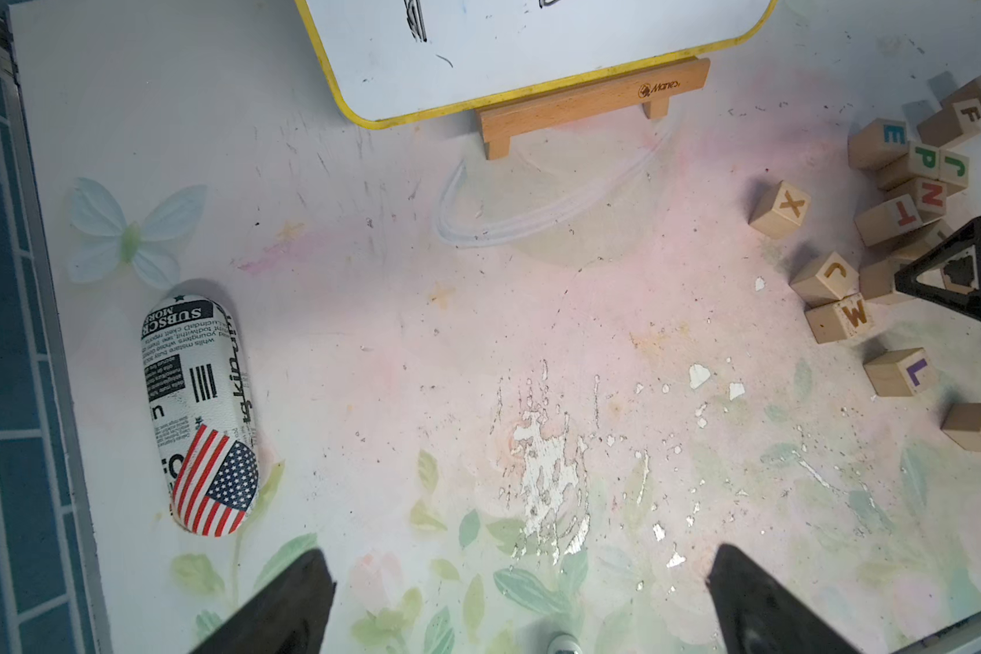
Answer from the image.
Planning a pinch grasp on the American flag at (216, 481): how wide is it in m?
0.051

Report the depth value at the American flag at (216, 481). In m, please.
0.265

How far is the American flag at (216, 481) from the plain block at (827, 281) in m?
0.485

